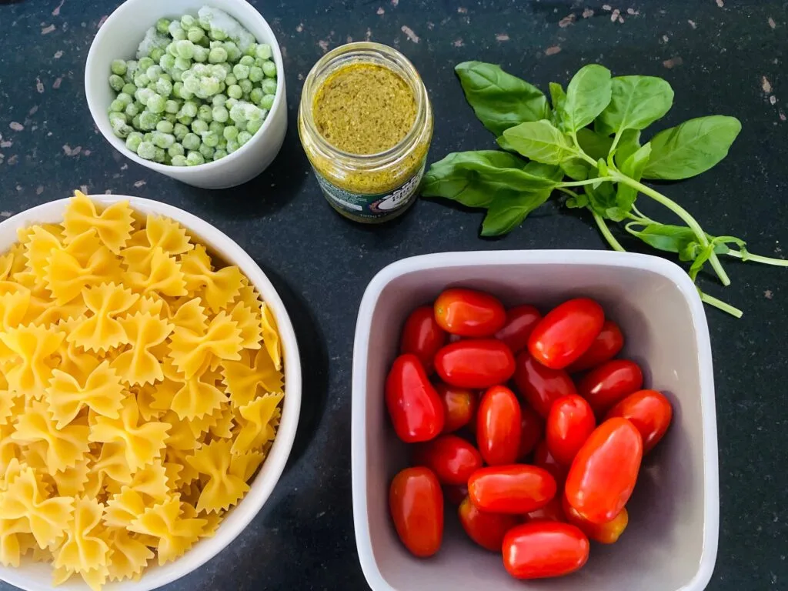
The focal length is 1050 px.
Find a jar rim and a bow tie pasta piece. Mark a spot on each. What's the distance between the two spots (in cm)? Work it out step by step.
Jar rim: at (375, 58), depth ≈ 49.0 cm
Bow tie pasta piece: at (100, 222), depth ≈ 48.5 cm
Offset in the image plane ≈ 14.8 cm
Depth offset = 49.0 - 48.5 = 0.5 cm
Distance = √(offset in the image plane² + depth offset²) = √(14.8² + 0.5²) = 14.8 cm
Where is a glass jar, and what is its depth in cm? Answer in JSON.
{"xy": [371, 171], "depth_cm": 47.1}
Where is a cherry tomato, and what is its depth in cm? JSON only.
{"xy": [605, 470], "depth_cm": 45.0}
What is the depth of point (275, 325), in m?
0.49
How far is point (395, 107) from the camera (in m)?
0.49
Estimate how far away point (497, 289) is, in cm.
49.9
